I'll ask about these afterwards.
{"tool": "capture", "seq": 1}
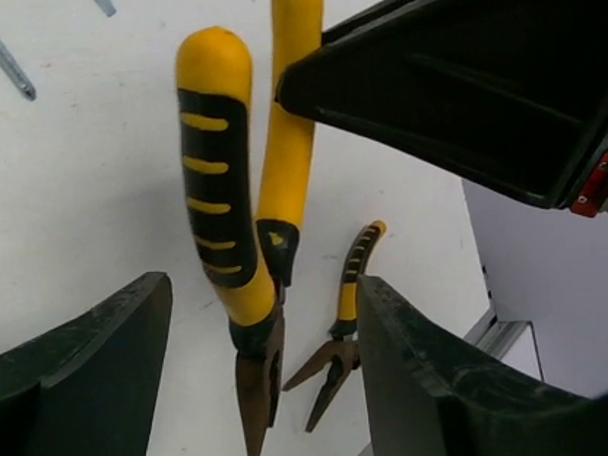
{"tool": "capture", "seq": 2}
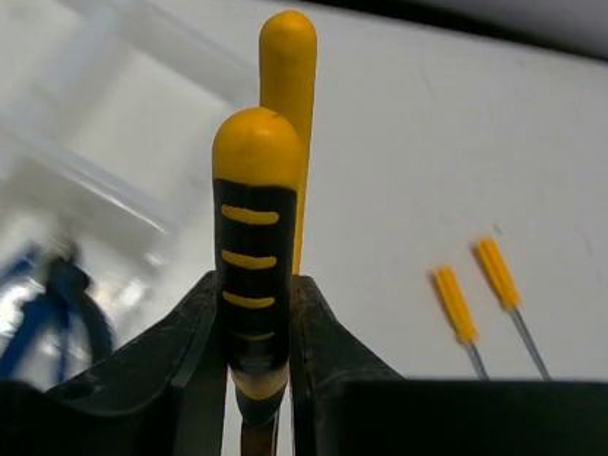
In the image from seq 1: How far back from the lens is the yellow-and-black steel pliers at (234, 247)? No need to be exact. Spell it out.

Five inches

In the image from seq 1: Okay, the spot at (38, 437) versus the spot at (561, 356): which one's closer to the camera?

The spot at (38, 437)

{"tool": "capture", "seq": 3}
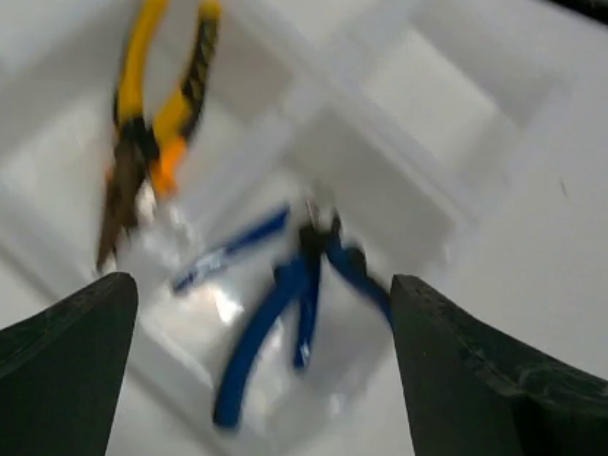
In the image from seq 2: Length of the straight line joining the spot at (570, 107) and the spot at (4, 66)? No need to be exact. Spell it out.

Twenty-three inches

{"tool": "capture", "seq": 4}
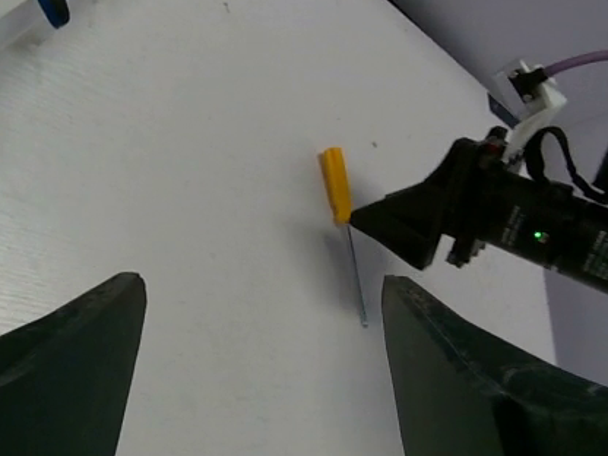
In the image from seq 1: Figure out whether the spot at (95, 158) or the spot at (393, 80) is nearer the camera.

The spot at (393, 80)

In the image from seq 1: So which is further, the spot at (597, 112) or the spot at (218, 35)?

The spot at (597, 112)

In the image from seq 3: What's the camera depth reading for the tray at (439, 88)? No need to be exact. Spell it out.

Seventeen inches

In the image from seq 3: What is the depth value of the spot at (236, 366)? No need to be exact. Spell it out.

Eleven inches

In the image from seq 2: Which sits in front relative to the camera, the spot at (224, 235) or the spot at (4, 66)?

The spot at (224, 235)

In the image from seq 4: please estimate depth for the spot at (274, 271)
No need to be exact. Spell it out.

Eighteen inches

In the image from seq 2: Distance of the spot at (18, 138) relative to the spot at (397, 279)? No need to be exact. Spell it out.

Thirteen inches

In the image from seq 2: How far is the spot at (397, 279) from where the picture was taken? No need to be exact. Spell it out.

Twenty inches

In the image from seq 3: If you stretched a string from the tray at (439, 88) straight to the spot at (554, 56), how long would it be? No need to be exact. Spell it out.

Five inches

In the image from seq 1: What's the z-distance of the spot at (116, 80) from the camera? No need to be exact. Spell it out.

Eleven inches

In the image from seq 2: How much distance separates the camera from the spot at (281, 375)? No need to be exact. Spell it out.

Three inches

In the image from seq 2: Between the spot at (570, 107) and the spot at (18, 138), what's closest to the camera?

The spot at (18, 138)

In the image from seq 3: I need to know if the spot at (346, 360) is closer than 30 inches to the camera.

Yes

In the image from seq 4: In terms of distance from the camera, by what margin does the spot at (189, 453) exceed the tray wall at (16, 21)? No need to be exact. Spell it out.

Four inches

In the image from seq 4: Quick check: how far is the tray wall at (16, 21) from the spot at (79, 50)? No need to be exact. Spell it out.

Four inches

